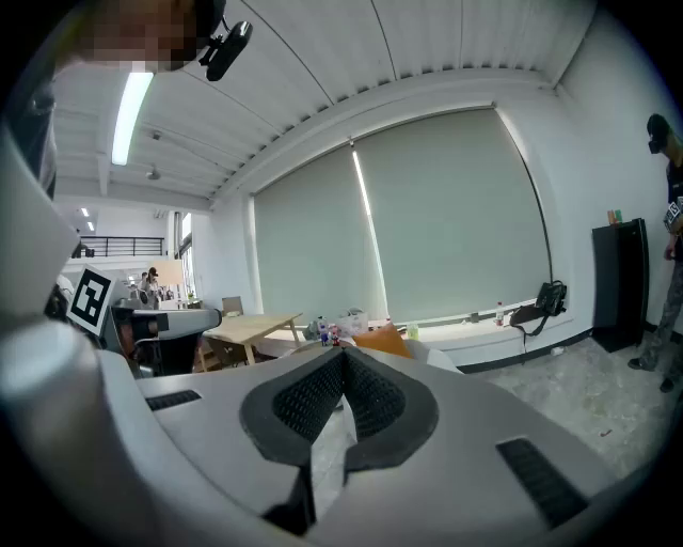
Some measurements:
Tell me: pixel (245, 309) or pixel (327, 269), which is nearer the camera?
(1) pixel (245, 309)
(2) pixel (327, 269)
2
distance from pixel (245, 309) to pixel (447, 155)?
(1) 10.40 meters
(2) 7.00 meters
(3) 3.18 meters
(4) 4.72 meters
3
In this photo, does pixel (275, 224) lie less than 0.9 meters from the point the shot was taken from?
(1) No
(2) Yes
1
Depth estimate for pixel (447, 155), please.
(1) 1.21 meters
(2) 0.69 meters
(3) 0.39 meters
1
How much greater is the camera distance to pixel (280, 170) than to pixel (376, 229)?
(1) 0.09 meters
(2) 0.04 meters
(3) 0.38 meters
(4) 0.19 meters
3
